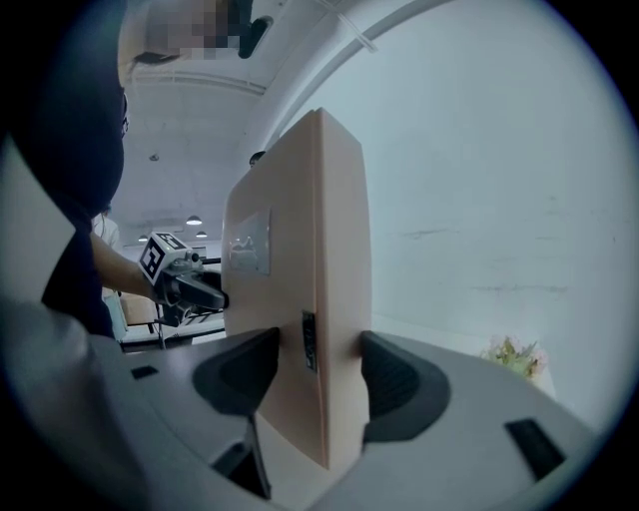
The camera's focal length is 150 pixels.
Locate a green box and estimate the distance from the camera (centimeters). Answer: I don't see a green box.
Guess how far the point at (205,348) is from the lens. Roughly is fine. Answer: Approx. 5 cm.
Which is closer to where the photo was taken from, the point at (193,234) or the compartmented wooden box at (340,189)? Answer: I can't tell, because I don't see any compartmented wooden box.
Which is the more distant of the point at (191,180) and the box at (301,260)? Answer: The point at (191,180).
